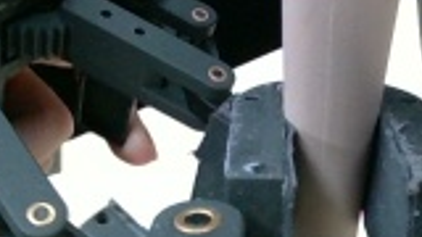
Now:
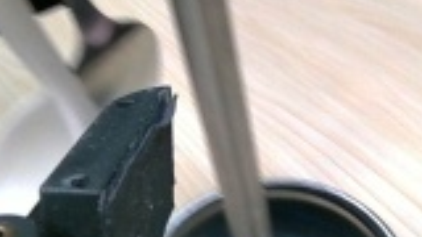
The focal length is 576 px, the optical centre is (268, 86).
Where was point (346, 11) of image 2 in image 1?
out of view
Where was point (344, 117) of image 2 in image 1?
out of view
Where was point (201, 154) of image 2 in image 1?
out of view
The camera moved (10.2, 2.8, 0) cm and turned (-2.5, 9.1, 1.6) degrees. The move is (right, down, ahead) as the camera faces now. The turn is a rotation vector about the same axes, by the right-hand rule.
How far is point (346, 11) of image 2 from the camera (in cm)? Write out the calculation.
Same point in image 1: out of view, so can't triangulate
Estimated depth ≈ 49.1 cm
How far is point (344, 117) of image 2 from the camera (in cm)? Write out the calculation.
Same point in image 1: out of view, so can't triangulate
Estimated depth ≈ 38.6 cm
